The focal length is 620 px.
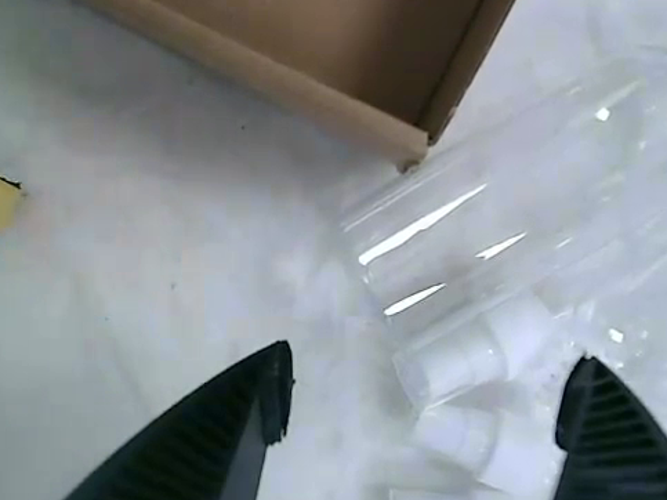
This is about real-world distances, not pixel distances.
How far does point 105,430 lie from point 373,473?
3.32 inches

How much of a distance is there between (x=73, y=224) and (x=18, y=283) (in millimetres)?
25

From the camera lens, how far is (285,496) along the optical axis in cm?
19.3

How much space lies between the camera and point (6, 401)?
192mm

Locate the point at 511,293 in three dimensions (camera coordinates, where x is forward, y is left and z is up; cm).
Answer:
(18.3, -5.2, -1.3)

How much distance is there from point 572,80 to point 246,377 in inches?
4.98

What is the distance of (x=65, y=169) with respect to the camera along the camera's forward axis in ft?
0.608

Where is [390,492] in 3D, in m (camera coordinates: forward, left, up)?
(0.191, -0.018, -0.075)

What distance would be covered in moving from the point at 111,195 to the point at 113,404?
64 millimetres

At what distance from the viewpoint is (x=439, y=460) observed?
0.191 meters

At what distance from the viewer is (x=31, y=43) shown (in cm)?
18.3

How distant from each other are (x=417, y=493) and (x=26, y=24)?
0.181 m

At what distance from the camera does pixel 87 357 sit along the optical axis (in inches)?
7.47

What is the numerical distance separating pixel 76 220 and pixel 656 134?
17.0 centimetres

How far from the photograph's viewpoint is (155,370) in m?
0.190

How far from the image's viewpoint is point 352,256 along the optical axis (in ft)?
0.609

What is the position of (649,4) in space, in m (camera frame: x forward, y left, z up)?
(0.178, -0.089, 0.069)

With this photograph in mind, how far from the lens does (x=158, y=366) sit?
7.47 inches
